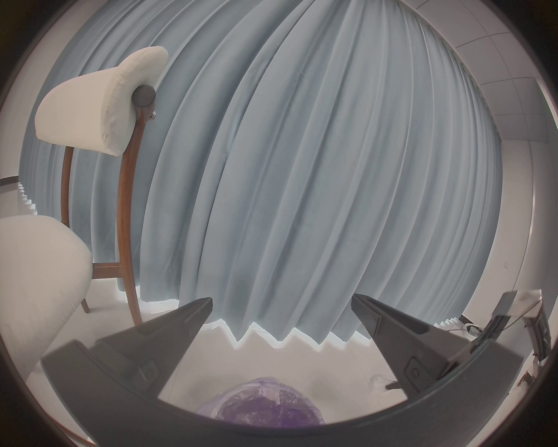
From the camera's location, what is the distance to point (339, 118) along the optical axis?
18.11 inches

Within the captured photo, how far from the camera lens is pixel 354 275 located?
1.786 feet

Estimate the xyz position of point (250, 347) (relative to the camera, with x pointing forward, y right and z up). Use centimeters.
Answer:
(51.8, -12.1, -52.3)

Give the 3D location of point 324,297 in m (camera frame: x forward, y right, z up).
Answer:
(0.605, 0.200, -0.324)

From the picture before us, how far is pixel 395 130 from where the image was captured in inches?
17.70

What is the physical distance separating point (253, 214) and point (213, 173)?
19.2 cm

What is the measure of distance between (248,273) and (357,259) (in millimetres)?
416

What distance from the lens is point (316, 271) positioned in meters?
0.506

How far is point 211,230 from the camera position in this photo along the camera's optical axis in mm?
435

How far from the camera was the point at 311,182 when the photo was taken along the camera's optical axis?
518 millimetres

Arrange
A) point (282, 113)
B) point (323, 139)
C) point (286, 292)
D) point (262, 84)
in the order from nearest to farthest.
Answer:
point (262, 84) < point (282, 113) < point (323, 139) < point (286, 292)

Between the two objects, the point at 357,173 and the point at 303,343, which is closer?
the point at 357,173

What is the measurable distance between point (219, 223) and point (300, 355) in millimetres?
664

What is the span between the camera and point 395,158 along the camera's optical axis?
460 mm

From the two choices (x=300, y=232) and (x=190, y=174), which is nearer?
(x=190, y=174)

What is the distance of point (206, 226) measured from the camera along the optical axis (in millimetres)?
433

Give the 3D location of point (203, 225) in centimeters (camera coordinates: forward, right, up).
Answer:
(42.5, -22.8, -0.6)

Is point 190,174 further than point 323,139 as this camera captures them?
No

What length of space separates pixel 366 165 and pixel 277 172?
36.4cm

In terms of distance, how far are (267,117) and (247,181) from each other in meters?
0.209

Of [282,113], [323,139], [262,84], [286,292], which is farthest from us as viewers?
[286,292]

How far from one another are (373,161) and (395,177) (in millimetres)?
107

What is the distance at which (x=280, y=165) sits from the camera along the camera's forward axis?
18.08 inches
